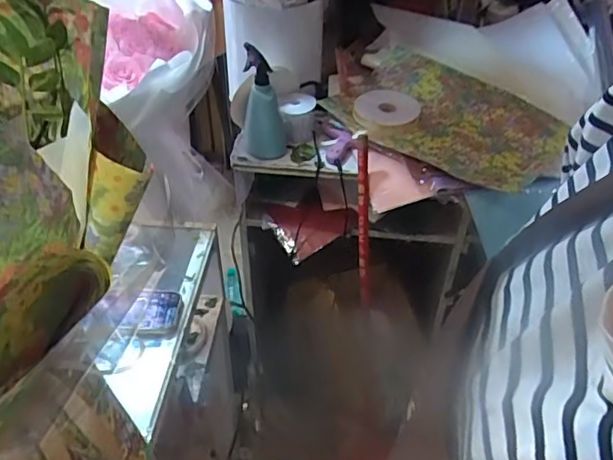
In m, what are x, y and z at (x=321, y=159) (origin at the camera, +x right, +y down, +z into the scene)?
(0.033, -0.151, 1.124)

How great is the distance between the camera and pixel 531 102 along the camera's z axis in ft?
4.094

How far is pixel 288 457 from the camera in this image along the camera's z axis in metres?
1.414

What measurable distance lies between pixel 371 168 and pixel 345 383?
2.154 ft

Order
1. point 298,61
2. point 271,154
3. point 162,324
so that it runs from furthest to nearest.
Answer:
1. point 298,61
2. point 271,154
3. point 162,324

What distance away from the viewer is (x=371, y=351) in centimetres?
141.4

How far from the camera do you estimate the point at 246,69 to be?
1.121 metres

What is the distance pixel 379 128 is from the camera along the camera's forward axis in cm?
114.8

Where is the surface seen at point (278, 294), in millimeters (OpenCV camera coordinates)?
(-80, 182, 1499)

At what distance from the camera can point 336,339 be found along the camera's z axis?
4.553 ft

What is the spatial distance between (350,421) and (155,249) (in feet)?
3.060

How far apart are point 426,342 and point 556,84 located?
0.730 meters

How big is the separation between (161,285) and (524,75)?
1013 millimetres

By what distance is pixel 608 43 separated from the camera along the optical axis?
4.285ft

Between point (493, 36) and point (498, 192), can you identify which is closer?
point (498, 192)

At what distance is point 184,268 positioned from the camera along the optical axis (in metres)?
0.828

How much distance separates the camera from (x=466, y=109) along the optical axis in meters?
1.198

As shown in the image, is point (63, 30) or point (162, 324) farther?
point (162, 324)

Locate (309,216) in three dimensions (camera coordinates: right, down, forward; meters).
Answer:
(0.008, -0.033, 1.248)

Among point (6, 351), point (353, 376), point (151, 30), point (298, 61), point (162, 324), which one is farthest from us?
point (353, 376)

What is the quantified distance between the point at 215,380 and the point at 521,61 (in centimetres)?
105.6

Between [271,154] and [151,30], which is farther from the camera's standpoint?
[271,154]

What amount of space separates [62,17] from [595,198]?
15.68 inches
